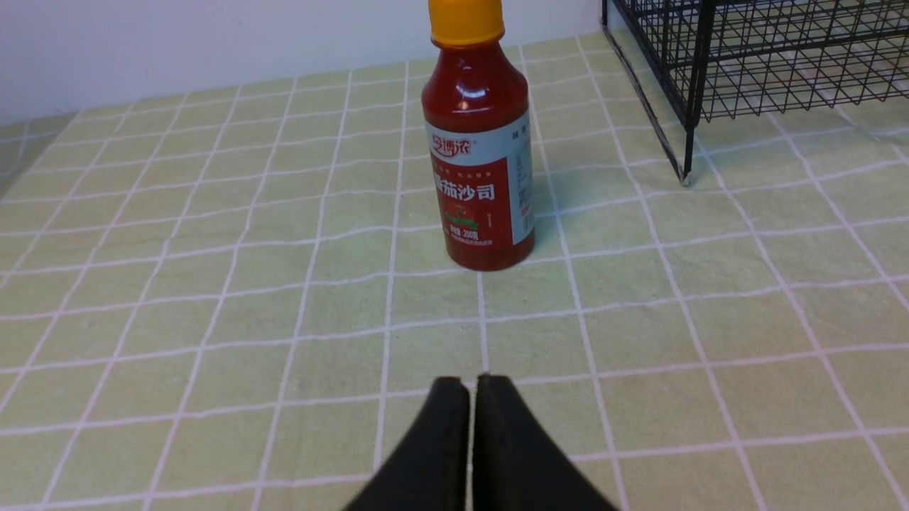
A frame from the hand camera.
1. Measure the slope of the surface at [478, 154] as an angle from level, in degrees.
89
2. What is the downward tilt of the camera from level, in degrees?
41
